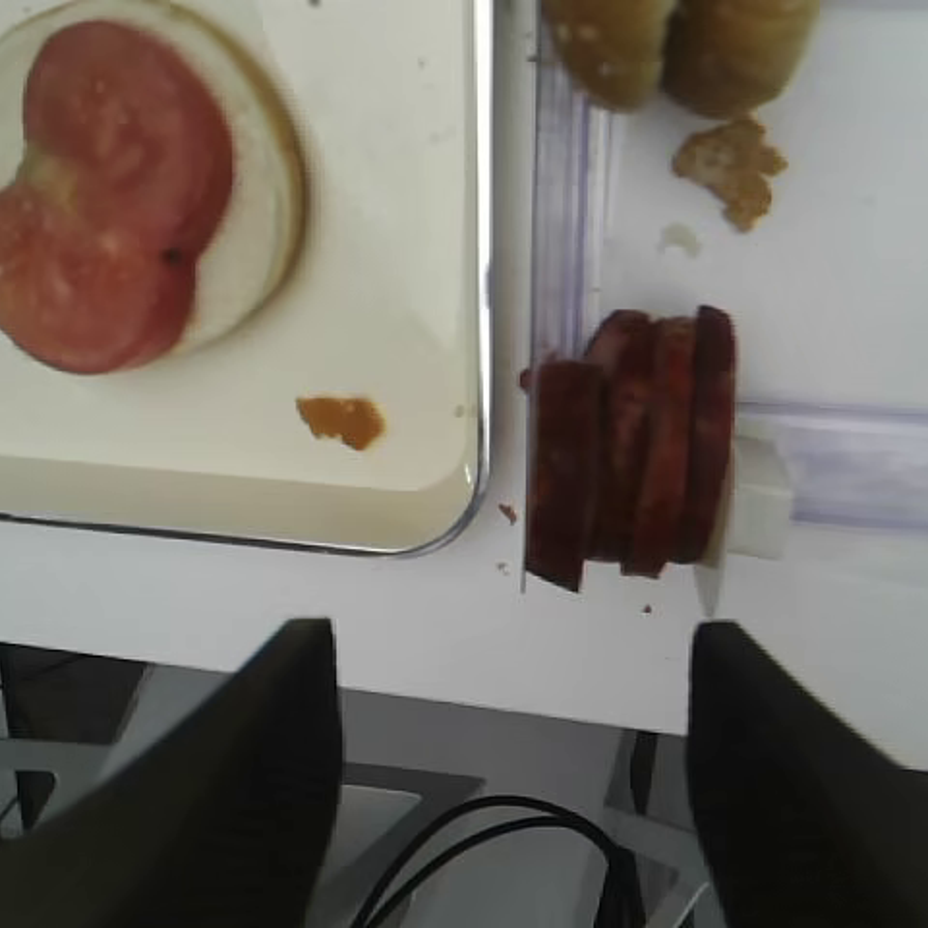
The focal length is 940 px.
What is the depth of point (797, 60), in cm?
16.9
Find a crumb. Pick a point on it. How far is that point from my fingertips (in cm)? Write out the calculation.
Where the fingertips would meet: at (513, 696), depth ≈ 11.9 cm
Crumb: at (727, 159), depth ≈ 23.3 cm
Forward = object depth - fingertip depth = 23.3 - 11.9 = 11.4 cm
Right of the fingertips ≈ 5.3 cm
Down from the fingertips ≈ -10.1 cm
Distance = √(forward² + right² + down²) = √(11.4² + 5.3² + (-10.1)²) = 16.1 cm
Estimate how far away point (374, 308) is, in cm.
25.9
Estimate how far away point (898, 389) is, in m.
0.244
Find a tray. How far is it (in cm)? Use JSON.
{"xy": [186, 445], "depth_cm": 28.2}
